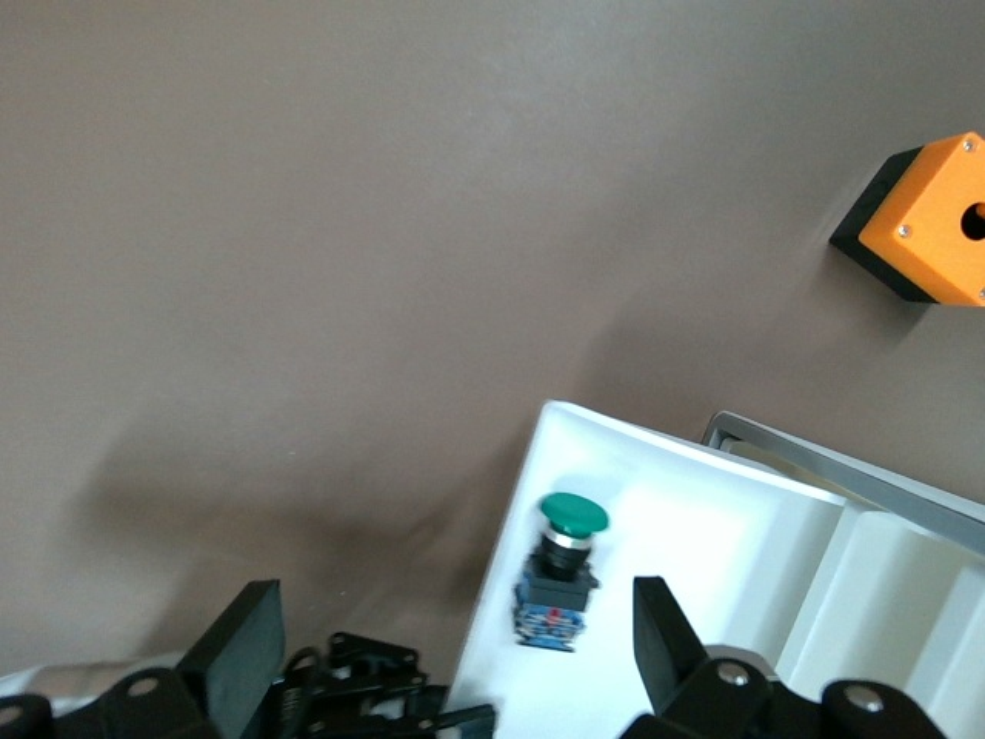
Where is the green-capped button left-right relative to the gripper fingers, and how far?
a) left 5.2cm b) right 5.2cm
b

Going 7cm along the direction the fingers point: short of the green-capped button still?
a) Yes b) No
a

